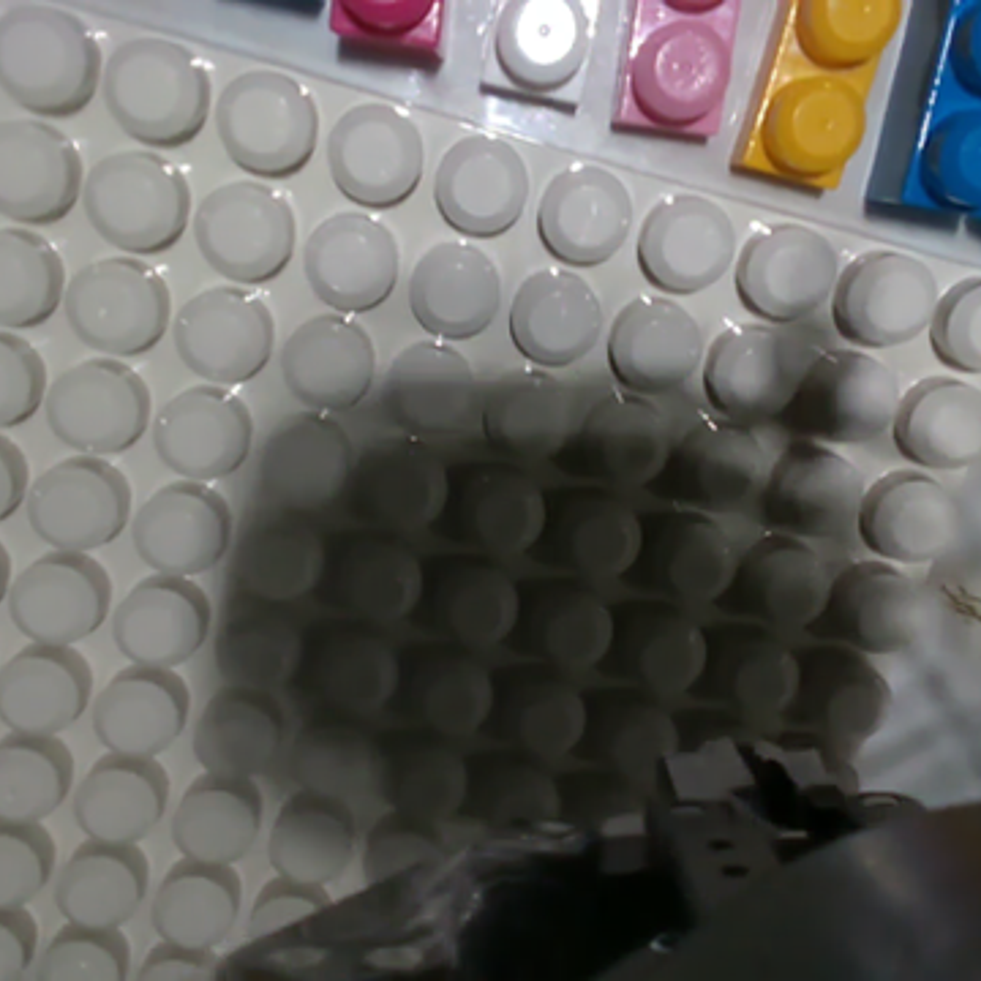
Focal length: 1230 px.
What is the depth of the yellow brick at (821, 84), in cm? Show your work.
True span ≈ 3.1 cm
Edge pixels: (765, 67), (864, 98)
Span in the image = √((864 − 765)² + (98 − 67)²) = 104 px
Depth = focal length × true span / span in the image = 1230 × 3.1 / 104 = 36.7 cm
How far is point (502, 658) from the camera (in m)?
0.40
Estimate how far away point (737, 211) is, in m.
0.38
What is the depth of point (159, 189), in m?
0.35
